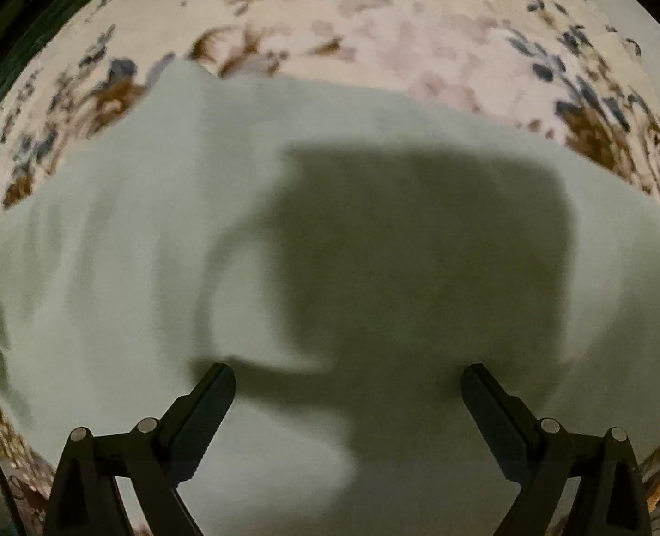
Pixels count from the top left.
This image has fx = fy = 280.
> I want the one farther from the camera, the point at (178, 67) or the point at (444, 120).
point at (178, 67)
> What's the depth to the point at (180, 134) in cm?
15
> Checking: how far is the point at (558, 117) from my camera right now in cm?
12
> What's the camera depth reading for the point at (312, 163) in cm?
14
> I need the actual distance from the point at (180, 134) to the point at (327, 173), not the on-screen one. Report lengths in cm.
10
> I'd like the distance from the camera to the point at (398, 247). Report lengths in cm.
14
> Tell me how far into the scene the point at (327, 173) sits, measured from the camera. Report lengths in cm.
14
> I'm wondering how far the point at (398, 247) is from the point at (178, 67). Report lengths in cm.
21
